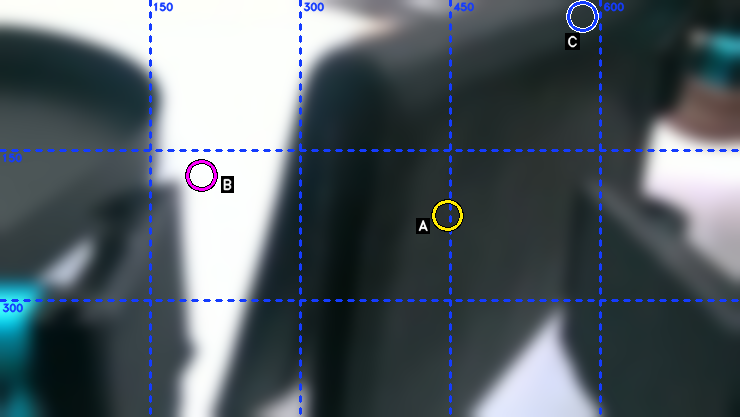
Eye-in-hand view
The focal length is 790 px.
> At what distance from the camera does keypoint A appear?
Estimated at 14.8 centimeters.
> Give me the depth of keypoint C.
The camera is 18.7 centimeters from keypoint C.
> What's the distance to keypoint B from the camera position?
About 36.1 centimeters from the camera.
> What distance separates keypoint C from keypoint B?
Estimated: 21.7 centimeters.
